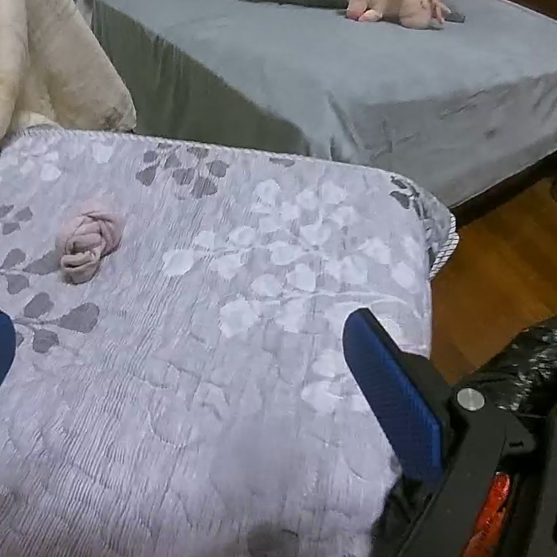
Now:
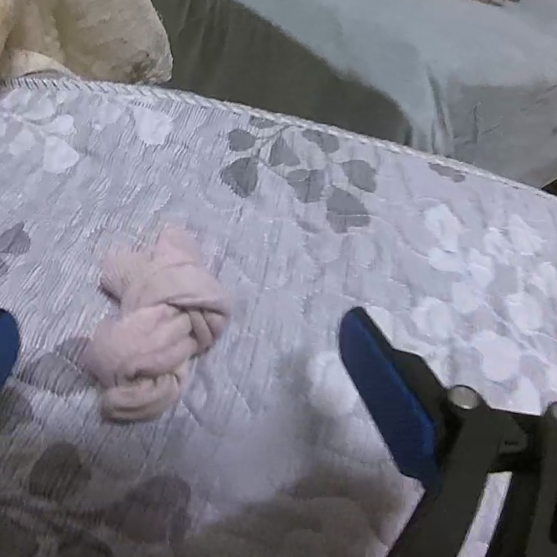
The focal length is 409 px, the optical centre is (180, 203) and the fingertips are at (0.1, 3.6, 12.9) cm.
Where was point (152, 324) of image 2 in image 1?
[78, 224]
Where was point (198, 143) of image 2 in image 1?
[126, 160]
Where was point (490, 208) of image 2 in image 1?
[309, 179]
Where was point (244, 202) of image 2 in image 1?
[147, 188]
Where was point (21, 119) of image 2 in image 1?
[26, 155]
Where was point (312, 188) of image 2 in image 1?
[186, 177]
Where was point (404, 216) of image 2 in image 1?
[240, 188]
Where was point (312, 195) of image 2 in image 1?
[185, 181]
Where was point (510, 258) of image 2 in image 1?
[315, 205]
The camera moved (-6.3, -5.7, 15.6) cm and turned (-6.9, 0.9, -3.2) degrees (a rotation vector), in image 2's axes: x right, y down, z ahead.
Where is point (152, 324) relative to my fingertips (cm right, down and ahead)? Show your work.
Match in image 1: (78, 224)
Lens distortion: small
Without the rotation = (78, 224) rotated by (6.9, -0.9, 3.2) degrees = (71, 169)
Shift in y = 169 - 324 = -155 px
Pixels from centre = 169 - 203 = -34 px
Depth = (focal length * move down - pixels from centre * move ahead) / shift = (409 * (-5.7) - (-34) * 15.6) / (-155) = (-2331.3 - (-530.4)) / (-155) = -1800.9 / (-155) = 11.6 cm
Right of the camera ≈ -0.8 cm
Down from the camera ≈ 3.6 cm
Offset = (right, down, depth) - fingertips = (-0.8, 3.6, 11.6) - (0.1, 3.6, 12.9) = (-0.9, 0.0, -1.3) cm
Would closing now pinch that exact spot? yes
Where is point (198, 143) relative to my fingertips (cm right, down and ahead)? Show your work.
Match in image 1: (126, 160)
Lens distortion: small
Without the rotation = (126, 160) rotated by (6.9, -0.9, 3.2) degrees = (122, 106)
Shift in x = 122 - 198 = -76 px
Pixels from centre = 122 - 180 = -58 px
Depth = (focal length * move right - pixels from centre * move ahead) / shift = (409 * (-6.3) - (-58) * 15.6) / (-76) = (-2576.7 - (-904.8)) / (-76) = -1671.9 / (-76) = 22.0 cm
Right of the camera = (x - centre x) * depth / focal length = (198 - 180) * 22.0 / 409 = 1.0 cm
Down from the camera = (y - centre y) * depth / focal length = (143 - 203) * 22.0 / 409 = -3.2 cm
Offset = (right, down, depth) - fingertips = (1.0, -3.2, 22.0) - (0.1, 3.6, 12.9) = (0.9, -6.8, 9.1) cm
Would closing now pinch that exact spot? no
